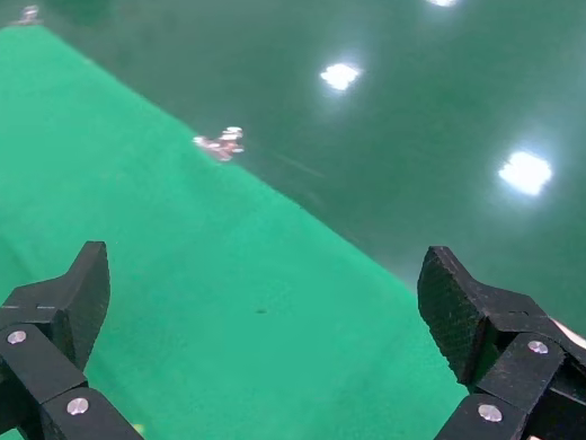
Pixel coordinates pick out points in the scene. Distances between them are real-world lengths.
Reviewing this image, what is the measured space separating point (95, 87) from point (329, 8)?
1.342 feet

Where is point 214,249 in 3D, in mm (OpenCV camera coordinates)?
(-99, 37, 606)

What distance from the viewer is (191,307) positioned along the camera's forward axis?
566mm

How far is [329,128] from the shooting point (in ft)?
2.282

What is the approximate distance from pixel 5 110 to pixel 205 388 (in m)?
0.583

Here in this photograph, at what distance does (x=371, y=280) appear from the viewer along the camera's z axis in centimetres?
57.2

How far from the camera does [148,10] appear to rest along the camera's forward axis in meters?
0.871

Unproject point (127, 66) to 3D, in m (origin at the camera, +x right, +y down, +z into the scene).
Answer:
(-0.276, -0.256, 0.797)

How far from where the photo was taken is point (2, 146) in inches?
28.40

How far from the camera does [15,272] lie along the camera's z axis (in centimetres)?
60.1

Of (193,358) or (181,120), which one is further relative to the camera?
(181,120)

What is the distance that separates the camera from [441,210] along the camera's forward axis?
2.018ft

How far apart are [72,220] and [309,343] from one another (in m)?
0.359

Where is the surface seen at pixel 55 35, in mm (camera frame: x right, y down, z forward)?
(-433, -337, 856)

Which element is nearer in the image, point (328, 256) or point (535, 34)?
point (328, 256)

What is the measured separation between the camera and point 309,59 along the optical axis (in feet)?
2.532

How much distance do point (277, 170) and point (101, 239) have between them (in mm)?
250

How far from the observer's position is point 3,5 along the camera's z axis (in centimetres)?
92.3

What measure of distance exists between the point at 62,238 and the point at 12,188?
13.2 cm

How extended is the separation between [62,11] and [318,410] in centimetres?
84.5
